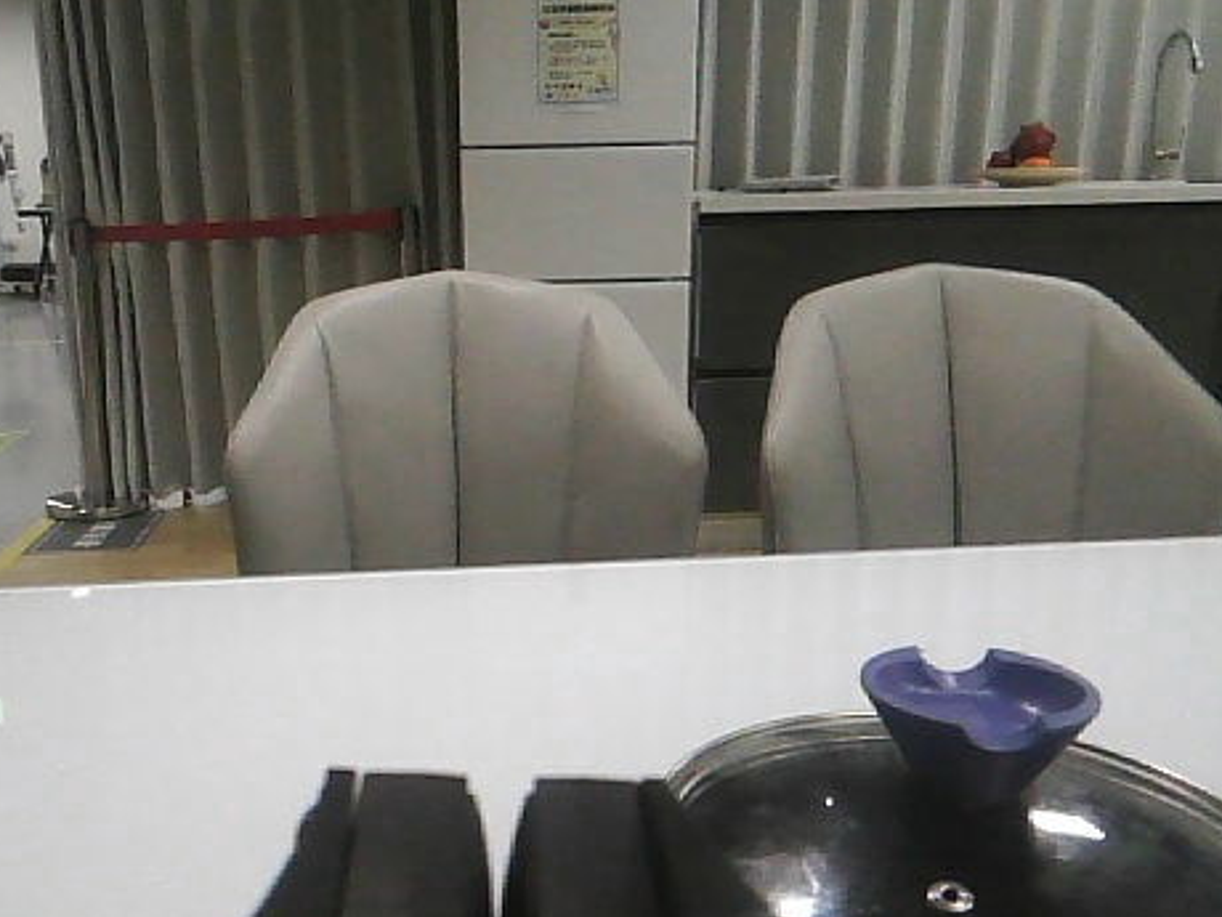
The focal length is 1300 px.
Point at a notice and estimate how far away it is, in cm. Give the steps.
Position in the image: (580, 41)
Edge pixels: (537, 46), (620, 46)
Size in the image = 620 - 537 = 83 px
Actual size ~ 19.0 cm
Depth = focal length * actual size / size in the image = 1300 * 19.0 / 83 = 297.6 cm
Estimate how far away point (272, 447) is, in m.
1.267
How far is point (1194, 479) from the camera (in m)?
1.295
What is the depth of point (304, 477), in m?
1.293
